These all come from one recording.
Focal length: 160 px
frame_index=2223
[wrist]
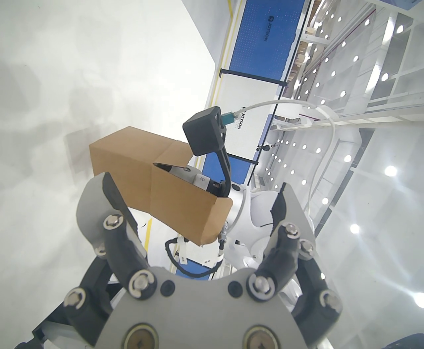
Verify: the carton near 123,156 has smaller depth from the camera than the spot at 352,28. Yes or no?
Yes.
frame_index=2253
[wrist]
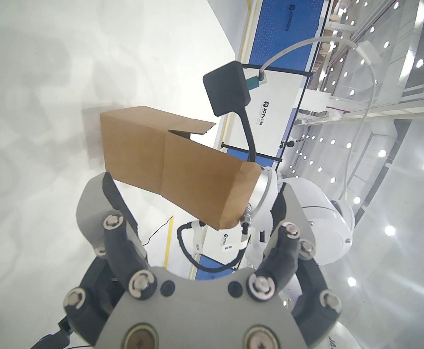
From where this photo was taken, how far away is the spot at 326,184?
575.7 cm.
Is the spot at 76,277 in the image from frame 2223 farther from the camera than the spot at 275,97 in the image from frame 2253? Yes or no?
No.
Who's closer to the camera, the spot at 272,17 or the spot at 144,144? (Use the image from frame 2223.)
The spot at 144,144.
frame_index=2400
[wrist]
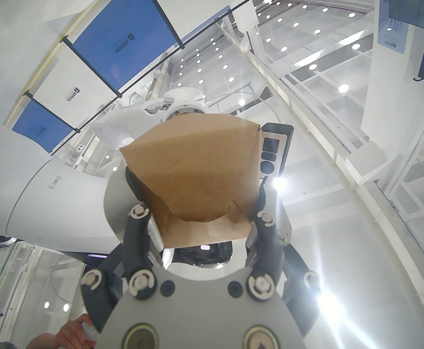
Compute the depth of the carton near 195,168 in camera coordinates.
9.3 cm.
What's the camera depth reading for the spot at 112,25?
213.9 cm.
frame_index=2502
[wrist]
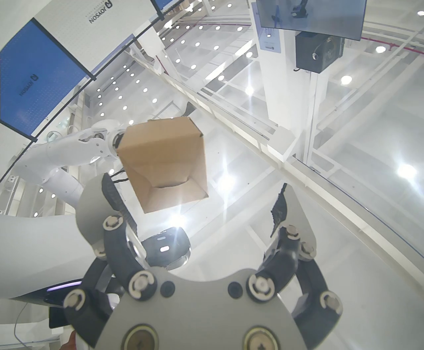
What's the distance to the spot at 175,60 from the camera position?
747.6 cm.
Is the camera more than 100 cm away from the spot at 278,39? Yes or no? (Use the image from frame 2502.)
Yes.
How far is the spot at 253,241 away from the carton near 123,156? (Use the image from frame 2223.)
19.1 cm.
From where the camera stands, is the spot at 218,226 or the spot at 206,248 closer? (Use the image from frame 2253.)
The spot at 218,226.
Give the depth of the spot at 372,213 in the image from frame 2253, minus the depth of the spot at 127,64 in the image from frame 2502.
-350.3 cm.
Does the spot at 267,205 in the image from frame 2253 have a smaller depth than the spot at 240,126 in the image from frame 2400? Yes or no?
No.
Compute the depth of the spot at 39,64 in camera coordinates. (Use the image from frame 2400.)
219.8 cm.
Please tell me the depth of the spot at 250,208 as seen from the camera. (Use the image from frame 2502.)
500.1 cm.
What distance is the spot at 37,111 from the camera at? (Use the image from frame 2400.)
299.4 cm.
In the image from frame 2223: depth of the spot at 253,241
20.5 cm.
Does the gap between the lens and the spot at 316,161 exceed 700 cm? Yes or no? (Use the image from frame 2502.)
No.
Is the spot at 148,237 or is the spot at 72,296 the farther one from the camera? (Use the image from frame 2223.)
The spot at 148,237.
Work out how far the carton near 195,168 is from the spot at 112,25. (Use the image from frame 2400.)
330.1 cm.
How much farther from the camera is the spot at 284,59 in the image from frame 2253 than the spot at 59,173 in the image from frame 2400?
205.3 cm.
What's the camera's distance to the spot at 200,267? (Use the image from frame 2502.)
452.1 cm.
